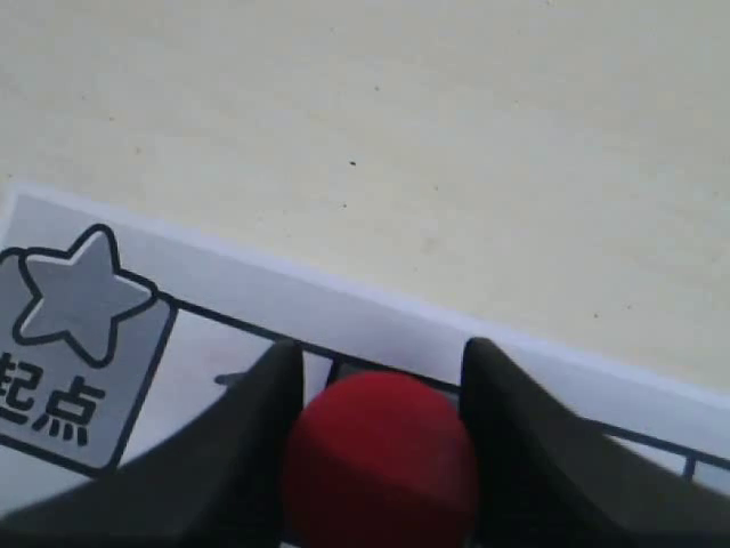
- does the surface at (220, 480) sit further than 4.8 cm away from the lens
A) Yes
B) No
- A
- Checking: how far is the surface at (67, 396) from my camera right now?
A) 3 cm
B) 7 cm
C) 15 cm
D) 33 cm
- C
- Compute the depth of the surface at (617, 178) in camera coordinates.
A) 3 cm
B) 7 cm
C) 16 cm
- C
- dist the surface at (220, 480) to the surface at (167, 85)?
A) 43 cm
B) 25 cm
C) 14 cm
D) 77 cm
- C
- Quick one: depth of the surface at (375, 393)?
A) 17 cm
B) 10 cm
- B
